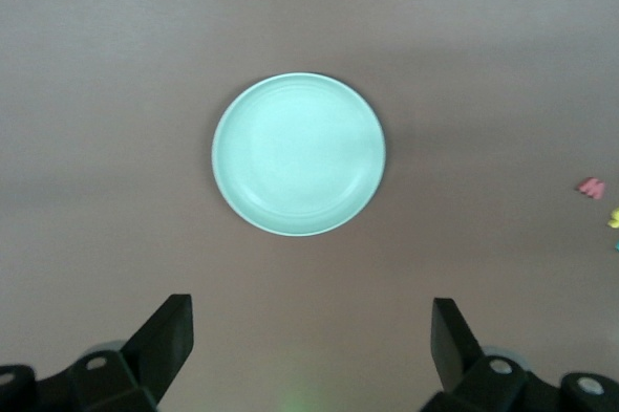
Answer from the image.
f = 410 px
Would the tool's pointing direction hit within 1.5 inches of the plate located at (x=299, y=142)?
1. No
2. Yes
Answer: 1
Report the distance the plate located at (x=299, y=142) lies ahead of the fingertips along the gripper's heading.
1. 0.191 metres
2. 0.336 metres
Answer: 2
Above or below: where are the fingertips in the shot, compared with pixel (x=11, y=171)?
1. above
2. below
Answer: 2
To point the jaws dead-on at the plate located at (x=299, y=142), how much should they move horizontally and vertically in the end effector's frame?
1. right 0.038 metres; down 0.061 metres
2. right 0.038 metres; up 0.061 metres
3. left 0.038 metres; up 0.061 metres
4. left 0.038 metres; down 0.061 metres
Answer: 3
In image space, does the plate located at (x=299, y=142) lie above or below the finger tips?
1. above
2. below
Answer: 1
